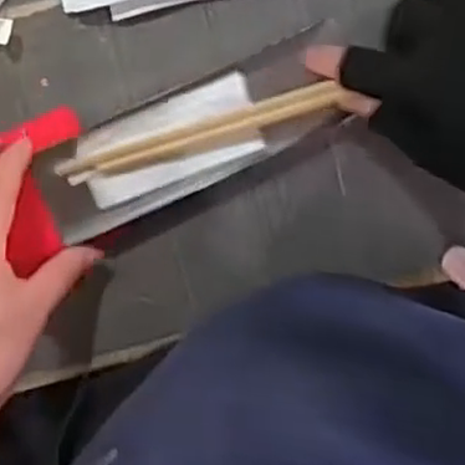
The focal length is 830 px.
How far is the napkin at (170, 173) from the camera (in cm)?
45.1
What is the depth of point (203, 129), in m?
0.439
